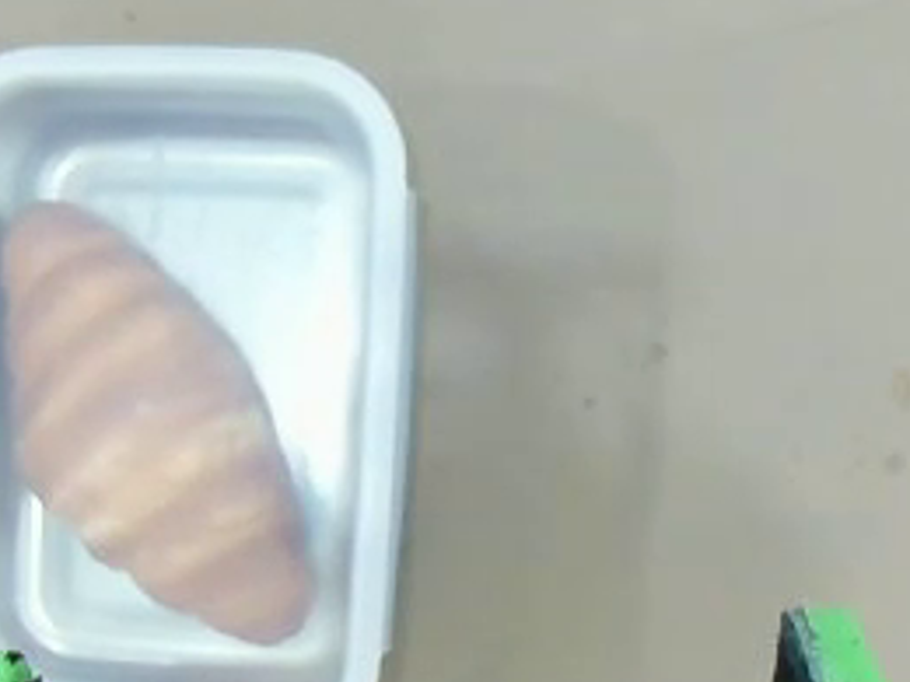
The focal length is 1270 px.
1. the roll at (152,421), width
71 mm
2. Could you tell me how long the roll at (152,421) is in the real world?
132 mm
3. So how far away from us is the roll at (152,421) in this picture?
347 mm
